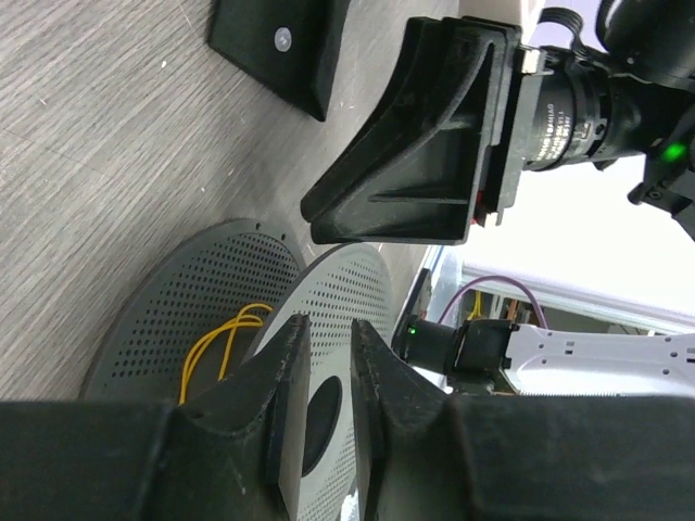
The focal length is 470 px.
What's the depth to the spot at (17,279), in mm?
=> The camera is 149 mm from the spot at (17,279).
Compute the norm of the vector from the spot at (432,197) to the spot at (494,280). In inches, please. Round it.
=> Roughly 27 in.
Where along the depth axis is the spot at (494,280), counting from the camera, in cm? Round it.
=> About 88 cm.
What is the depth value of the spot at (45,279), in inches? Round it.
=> 6 in.
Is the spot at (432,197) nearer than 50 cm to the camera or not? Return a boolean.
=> true
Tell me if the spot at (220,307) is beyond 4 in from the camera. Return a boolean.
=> true
